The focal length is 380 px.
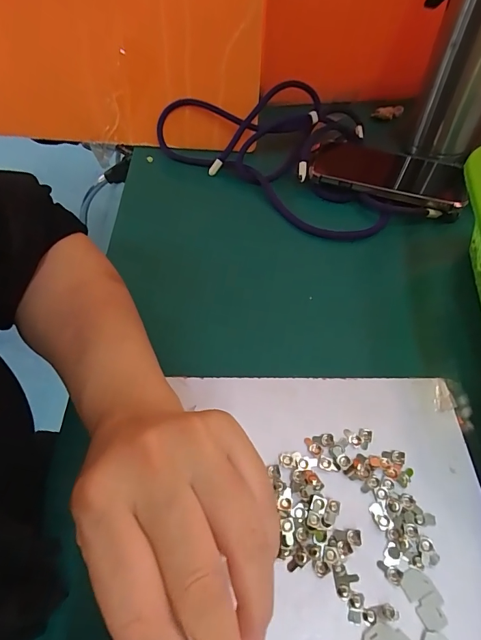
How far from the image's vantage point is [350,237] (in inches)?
15.42

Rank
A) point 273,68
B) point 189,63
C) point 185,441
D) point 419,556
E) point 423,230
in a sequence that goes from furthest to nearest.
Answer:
point 273,68 → point 189,63 → point 423,230 → point 419,556 → point 185,441

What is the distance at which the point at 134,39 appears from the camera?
43.2 cm

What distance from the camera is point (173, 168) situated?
18.91 inches

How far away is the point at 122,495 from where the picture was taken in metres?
0.13

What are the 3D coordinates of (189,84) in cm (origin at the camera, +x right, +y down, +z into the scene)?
(-6.3, -29.4, 47.8)

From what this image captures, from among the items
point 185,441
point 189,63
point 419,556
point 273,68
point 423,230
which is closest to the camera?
point 185,441

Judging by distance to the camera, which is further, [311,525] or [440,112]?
[440,112]

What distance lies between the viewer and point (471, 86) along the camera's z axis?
40.4 centimetres

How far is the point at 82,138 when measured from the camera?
49.7 centimetres

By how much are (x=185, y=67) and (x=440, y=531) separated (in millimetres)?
518

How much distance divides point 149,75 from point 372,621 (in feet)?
1.83

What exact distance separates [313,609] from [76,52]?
0.57 metres

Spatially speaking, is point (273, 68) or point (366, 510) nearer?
point (366, 510)

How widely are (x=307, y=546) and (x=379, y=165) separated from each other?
16.90 inches

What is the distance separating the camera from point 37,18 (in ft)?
1.42

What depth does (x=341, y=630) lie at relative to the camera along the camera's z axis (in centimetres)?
19.7

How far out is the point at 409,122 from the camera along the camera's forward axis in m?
0.51

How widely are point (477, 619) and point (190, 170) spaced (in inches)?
18.61

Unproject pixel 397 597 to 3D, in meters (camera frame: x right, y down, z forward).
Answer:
(0.083, 0.148, 0.204)

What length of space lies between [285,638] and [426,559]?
87 millimetres

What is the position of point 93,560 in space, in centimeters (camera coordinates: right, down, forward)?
(-4.7, 7.8, 12.4)

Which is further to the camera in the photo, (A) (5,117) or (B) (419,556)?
(A) (5,117)
